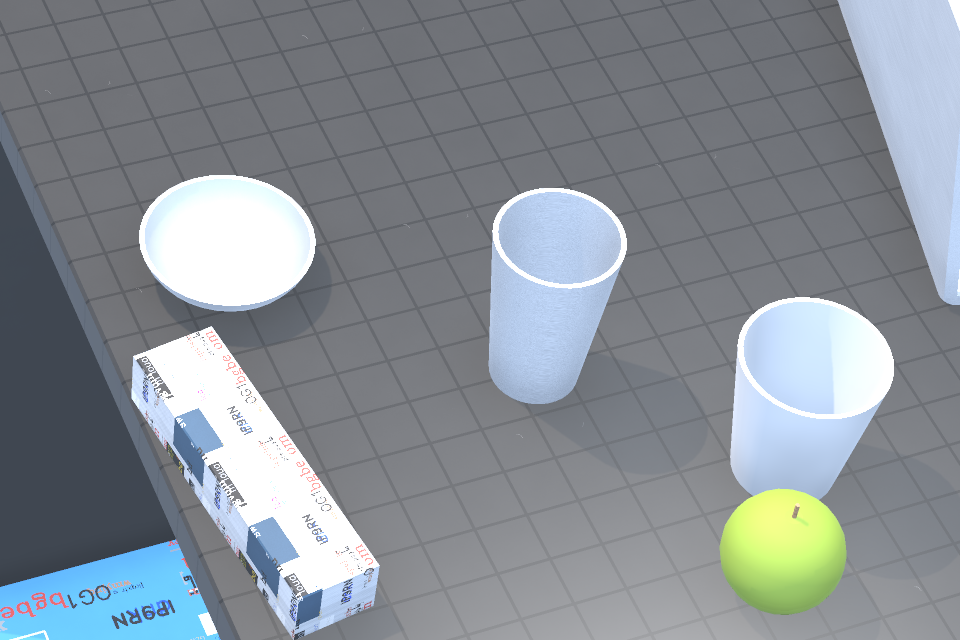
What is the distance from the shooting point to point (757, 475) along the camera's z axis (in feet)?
5.463

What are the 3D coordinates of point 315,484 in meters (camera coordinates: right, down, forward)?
(-0.087, 0.087, 1.606)

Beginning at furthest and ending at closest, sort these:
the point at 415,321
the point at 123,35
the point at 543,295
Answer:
1. the point at 123,35
2. the point at 415,321
3. the point at 543,295

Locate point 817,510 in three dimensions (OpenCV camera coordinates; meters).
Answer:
(0.178, 0.101, 1.605)

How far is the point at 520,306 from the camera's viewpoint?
64.57 inches

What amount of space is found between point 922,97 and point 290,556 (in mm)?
469

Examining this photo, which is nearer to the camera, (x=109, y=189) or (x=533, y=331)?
(x=533, y=331)

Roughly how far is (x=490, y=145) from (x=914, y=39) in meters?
0.265

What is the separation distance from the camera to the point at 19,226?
2.341 m

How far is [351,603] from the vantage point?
1.589 meters

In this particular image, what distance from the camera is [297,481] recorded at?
1.605 metres

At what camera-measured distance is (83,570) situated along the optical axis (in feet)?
8.888

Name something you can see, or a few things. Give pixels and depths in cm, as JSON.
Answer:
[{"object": "cup", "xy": [805, 376], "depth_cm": 169.0}, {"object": "box", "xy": [254, 483], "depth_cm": 160.1}]

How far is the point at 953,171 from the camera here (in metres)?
1.704

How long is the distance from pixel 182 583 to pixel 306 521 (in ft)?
3.754

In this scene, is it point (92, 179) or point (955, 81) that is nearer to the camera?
point (955, 81)

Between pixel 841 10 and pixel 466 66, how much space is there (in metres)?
0.254

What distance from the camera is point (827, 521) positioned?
5.261ft
